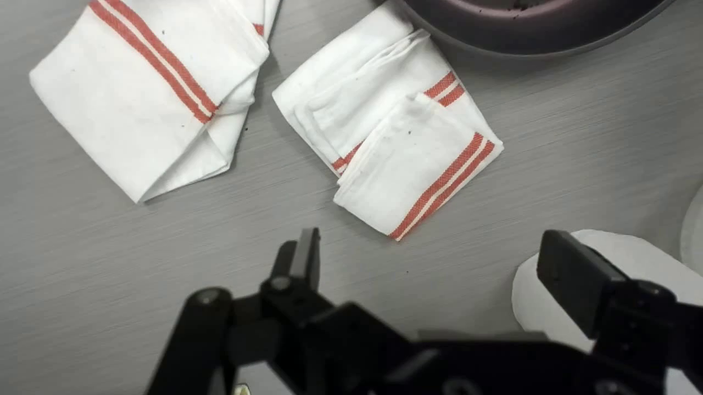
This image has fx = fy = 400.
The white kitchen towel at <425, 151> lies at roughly 15.8 inches from the camera.
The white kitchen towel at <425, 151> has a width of 5.5 inches.
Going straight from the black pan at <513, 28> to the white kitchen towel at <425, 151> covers 5.2 inches.
